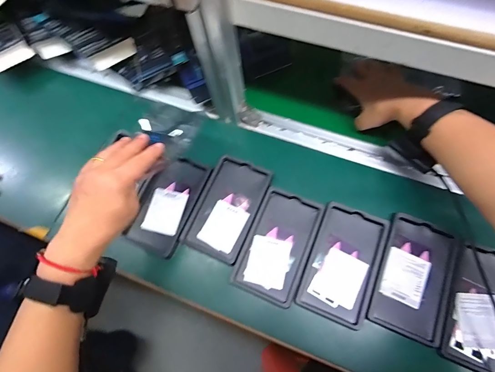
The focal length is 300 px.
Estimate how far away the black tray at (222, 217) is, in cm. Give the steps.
Edge pixels: (248, 163), (206, 254)
True size: about 16.1 cm
Size in the image = sqrt((248 - 206)^2 + (254 - 163)^2) = 100 px
Distance from the camera = focal length * true size / size in the image = 300 * 16.1 / 100 = 48.3 cm
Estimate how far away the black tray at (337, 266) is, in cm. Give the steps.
Edge pixels: (360, 211), (324, 316)
True size: about 16.2 cm
Size in the image = sqrt((360 - 324)^2 + (316 - 211)^2) = 111 px
Distance from the camera = focal length * true size / size in the image = 300 * 16.2 / 111 = 43.8 cm
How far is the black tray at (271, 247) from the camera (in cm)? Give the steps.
Edge pixels: (297, 196), (259, 296)
True size: about 16.3 cm
Size in the image = sqrt((297 - 259)^2 + (296 - 196)^2) = 107 px
Distance from the camera = focal length * true size / size in the image = 300 * 16.3 / 107 = 45.7 cm
